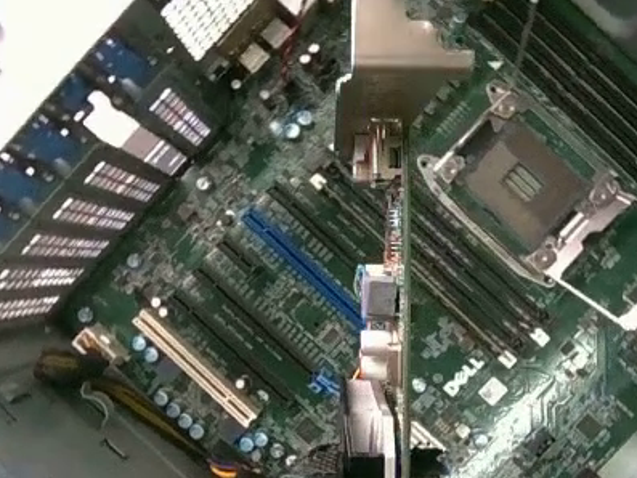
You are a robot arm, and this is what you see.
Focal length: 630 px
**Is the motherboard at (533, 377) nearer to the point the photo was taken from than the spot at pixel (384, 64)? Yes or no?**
no

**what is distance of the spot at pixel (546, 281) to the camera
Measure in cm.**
Estimated at 34.8 cm.

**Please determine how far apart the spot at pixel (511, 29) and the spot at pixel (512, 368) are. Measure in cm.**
About 18.8 cm.

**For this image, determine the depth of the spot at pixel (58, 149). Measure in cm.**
I'd estimate 24.6 cm.

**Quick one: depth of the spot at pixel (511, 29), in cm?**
I'd say 35.3 cm.

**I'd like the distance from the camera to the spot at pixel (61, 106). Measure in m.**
Roughly 0.246 m from the viewpoint.

